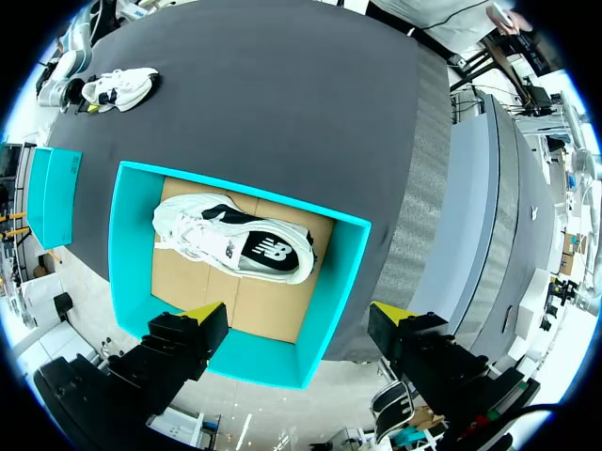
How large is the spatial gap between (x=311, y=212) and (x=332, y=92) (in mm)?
260

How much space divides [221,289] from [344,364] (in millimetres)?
1422

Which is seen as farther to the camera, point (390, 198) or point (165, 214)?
point (390, 198)

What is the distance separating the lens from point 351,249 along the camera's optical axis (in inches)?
10.21

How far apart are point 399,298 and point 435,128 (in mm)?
434

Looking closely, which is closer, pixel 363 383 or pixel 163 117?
pixel 163 117

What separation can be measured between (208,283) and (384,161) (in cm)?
43.4

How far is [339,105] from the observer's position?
342mm

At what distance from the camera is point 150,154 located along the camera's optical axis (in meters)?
0.322

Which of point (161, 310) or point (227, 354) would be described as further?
point (161, 310)

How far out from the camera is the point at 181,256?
0.352m

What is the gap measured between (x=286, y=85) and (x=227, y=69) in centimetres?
14.7

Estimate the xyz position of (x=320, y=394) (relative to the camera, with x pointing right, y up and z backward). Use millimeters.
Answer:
(189, -1480, -1335)

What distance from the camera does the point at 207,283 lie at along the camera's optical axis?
36.2 cm

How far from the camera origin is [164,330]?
0.062 m

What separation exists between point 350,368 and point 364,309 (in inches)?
53.17

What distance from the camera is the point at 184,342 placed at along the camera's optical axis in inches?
2.47

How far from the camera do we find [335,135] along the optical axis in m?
0.350

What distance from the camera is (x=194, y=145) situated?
1.083 feet

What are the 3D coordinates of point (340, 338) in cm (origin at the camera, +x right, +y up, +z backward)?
(9.4, -25.0, -40.3)

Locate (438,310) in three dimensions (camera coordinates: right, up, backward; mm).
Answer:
(538, -310, -582)

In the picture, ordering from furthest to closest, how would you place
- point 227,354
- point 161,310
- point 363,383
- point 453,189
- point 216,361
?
point 363,383 > point 453,189 > point 161,310 > point 227,354 > point 216,361

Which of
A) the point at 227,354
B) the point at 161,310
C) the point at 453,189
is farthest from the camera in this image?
the point at 453,189
